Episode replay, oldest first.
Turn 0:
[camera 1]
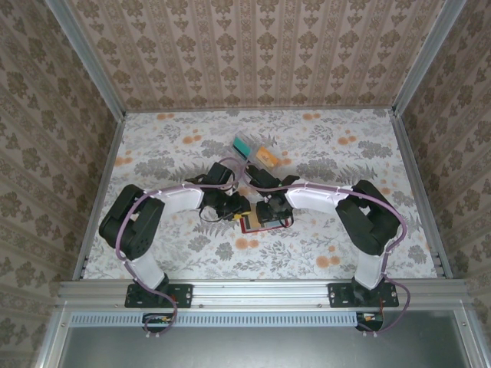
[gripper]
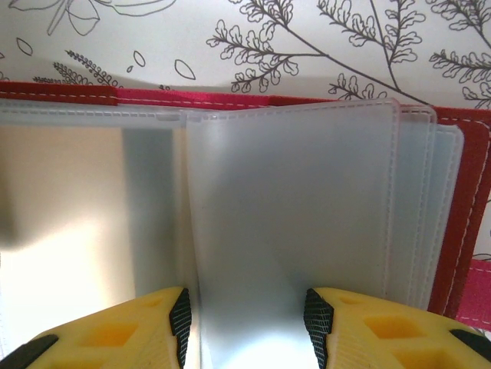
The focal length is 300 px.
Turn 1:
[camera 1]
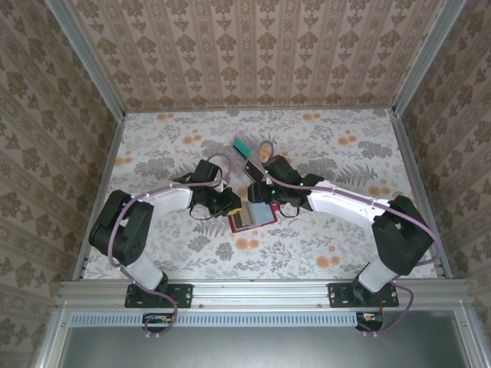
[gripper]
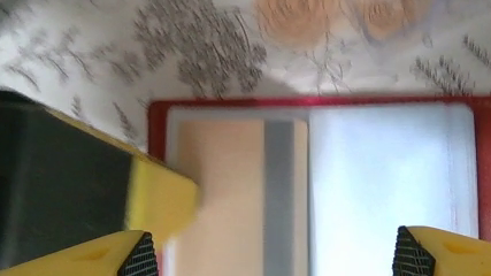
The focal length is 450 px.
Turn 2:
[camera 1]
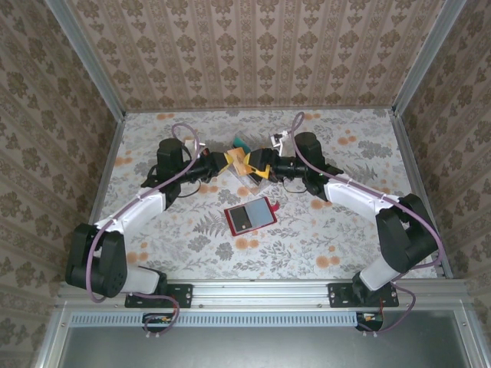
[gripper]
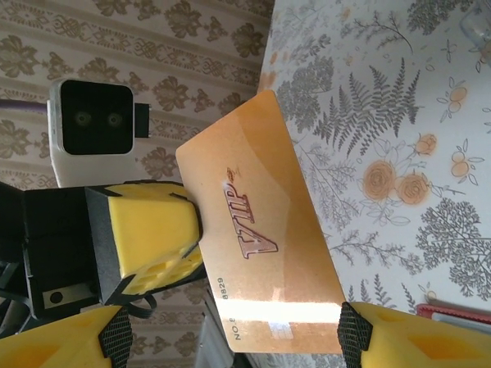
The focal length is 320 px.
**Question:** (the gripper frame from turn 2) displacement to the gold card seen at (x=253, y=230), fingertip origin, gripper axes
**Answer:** 0.7 centimetres to the right, 1.1 centimetres up, 3.1 centimetres forward

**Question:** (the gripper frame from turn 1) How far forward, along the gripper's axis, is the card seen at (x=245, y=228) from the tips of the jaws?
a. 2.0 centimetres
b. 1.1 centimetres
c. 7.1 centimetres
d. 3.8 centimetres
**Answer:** c

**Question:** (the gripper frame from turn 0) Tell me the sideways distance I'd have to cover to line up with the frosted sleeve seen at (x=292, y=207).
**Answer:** 1.1 centimetres to the right

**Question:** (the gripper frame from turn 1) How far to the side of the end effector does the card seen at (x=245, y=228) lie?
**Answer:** 1.1 centimetres to the left

